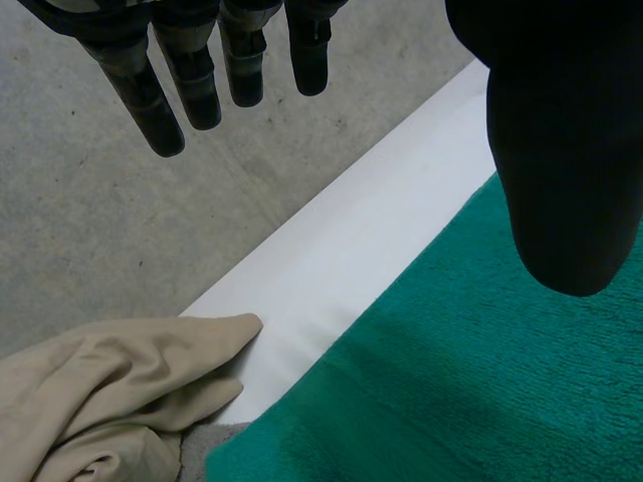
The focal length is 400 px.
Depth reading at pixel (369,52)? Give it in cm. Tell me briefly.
About 74.5 centimetres from the camera.

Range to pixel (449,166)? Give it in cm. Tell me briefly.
45.0 centimetres.

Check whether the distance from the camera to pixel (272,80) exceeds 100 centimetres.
nope

